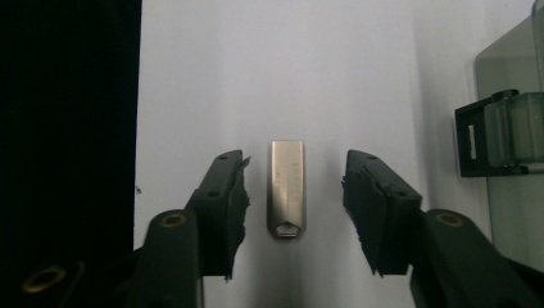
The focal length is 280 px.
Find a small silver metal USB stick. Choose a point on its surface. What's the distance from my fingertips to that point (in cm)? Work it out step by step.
Where the fingertips would meet: pixel (293, 170), depth ≈ 11.2 cm
Small silver metal USB stick: pixel (286, 167), depth ≈ 11.4 cm
Forward = object depth - fingertip depth = 11.4 - 11.2 = 0.2 cm
Right of the fingertips ≈ -0.3 cm
Down from the fingertips ≈ -0.1 cm
Distance = sqrt(forward^2 + right^2 + down^2) = sqrt(0.2^2 + (-0.3)^2 + (-0.1)^2) = 0.4 cm
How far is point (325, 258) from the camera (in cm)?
11.2
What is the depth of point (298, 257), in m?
0.112
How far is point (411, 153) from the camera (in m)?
0.113
